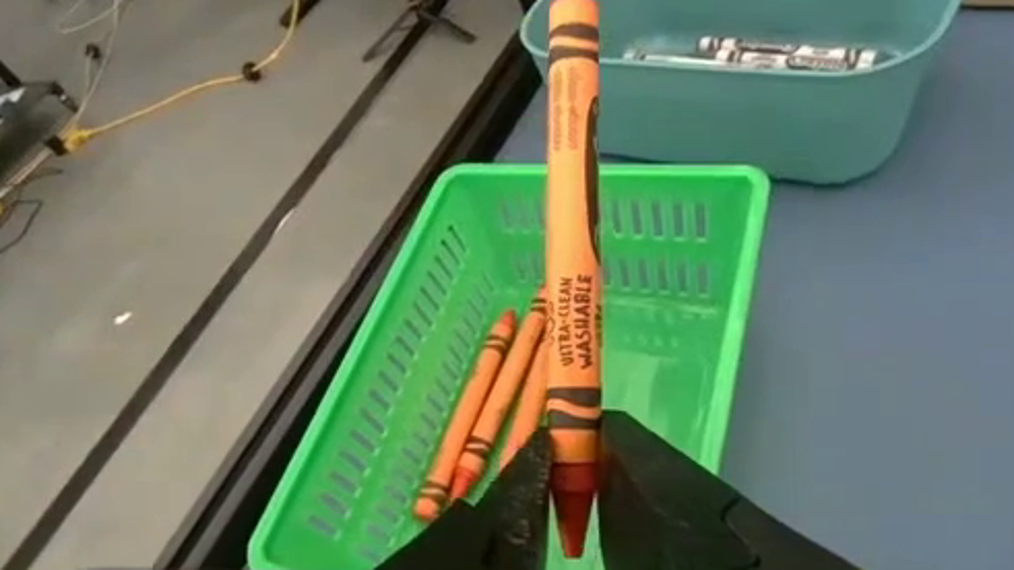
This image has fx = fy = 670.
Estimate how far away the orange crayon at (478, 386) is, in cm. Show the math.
True size ≈ 8.5 cm
Edge pixels: (422, 519), (511, 310)
Apparent size = √((511 − 422)² + (519 − 310)²) = 227 px
Distance = focal length × true size / apparent size = 670 × 8.5 / 227 = 25.1 cm
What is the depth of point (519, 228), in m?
0.250
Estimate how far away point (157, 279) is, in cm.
178.4
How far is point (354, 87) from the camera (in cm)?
205.2
